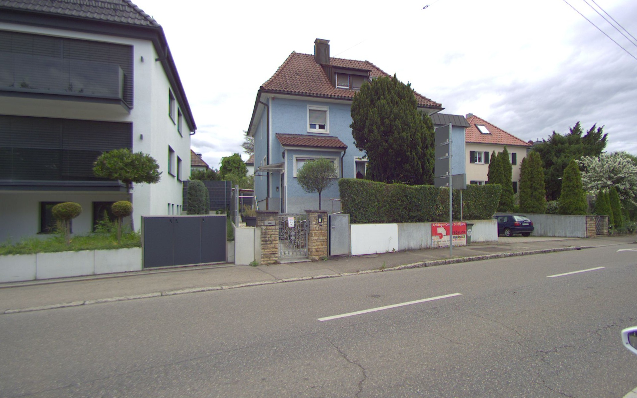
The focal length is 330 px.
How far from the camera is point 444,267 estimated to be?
8.55 meters

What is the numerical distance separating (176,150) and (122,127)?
22.5 ft

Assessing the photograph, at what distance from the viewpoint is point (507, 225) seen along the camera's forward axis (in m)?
21.0

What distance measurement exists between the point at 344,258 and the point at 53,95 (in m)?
9.93

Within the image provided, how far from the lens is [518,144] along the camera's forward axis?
34.7 m

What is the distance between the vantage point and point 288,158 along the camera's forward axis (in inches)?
649

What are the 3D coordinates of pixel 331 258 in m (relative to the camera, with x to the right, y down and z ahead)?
(0.31, 1.56, 9.25)

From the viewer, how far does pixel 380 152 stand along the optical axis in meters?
14.2

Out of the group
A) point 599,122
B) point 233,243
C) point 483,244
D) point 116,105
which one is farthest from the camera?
point 599,122

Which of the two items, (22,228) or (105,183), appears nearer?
(105,183)

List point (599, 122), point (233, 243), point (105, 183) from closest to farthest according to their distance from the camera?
point (233, 243) → point (105, 183) → point (599, 122)

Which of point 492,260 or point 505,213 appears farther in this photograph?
point 505,213

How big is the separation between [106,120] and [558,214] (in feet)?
77.3

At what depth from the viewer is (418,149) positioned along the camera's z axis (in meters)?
14.4

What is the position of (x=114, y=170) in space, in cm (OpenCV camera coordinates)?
(-545, -79, 862)

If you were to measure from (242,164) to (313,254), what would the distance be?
161ft

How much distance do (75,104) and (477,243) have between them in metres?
15.3

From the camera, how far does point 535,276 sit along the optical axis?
6925 mm

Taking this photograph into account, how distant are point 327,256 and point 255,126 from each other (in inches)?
652

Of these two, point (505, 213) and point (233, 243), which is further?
point (505, 213)

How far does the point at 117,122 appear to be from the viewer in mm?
11471

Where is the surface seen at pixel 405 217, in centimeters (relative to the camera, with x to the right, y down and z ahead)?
(310, 56, 1194)

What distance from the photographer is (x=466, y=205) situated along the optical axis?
14701mm
